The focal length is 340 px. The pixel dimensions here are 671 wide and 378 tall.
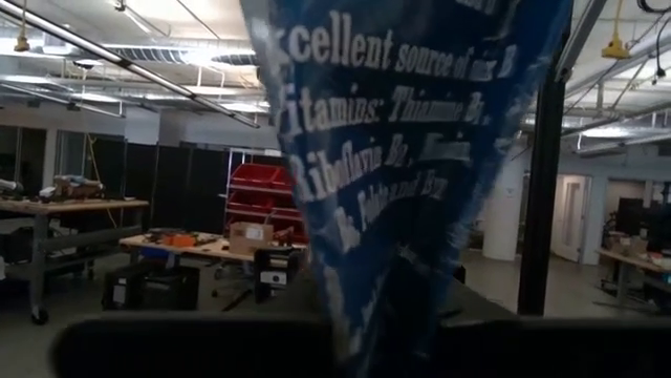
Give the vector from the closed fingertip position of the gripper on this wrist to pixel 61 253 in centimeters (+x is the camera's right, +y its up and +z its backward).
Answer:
(-278.1, -59.6, -325.6)

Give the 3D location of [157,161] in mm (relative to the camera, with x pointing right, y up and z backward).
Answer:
(-2515, 433, -4721)

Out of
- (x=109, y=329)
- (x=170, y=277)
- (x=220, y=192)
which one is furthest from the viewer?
(x=220, y=192)

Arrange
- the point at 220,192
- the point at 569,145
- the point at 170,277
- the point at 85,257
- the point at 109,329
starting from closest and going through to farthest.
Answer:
the point at 109,329
the point at 170,277
the point at 85,257
the point at 220,192
the point at 569,145

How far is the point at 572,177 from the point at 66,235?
689.7 centimetres

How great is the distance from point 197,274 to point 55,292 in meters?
1.73

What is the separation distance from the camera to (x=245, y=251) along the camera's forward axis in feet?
9.50

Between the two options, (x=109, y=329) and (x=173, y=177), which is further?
(x=173, y=177)

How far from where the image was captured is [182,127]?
16.588 feet

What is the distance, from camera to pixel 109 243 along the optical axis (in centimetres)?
358.0

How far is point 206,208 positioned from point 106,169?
1.55m

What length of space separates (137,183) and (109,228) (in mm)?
1078

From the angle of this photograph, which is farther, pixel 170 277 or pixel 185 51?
pixel 185 51

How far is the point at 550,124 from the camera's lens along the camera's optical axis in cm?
59.5

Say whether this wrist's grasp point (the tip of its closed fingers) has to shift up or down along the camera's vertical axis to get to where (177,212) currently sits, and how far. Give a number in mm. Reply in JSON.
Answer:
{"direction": "down", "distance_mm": 252}

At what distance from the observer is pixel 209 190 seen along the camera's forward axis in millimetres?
4629

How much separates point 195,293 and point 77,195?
172.3cm

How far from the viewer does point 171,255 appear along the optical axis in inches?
125.21

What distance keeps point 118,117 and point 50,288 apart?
2.59 meters

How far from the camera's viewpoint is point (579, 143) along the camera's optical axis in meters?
5.39

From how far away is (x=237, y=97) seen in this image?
5.08 meters

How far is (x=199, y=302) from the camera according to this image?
344.9cm

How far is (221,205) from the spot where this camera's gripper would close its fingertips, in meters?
4.73

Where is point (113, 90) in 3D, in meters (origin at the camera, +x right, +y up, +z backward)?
(-3.380, 1.529, -5.075)

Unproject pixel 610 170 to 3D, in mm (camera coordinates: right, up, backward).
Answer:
(4272, 337, -5251)

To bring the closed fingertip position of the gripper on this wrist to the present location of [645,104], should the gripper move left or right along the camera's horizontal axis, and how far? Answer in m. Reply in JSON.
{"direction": "right", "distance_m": 3.983}

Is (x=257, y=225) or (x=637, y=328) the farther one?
(x=257, y=225)
